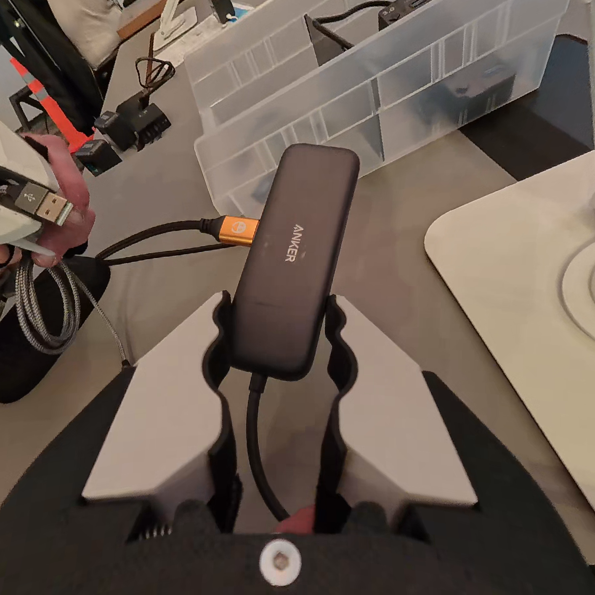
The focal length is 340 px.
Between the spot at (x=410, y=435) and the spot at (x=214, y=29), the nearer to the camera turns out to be the spot at (x=410, y=435).
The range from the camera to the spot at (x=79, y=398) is 293 mm.
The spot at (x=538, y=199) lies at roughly 244 mm from the camera.
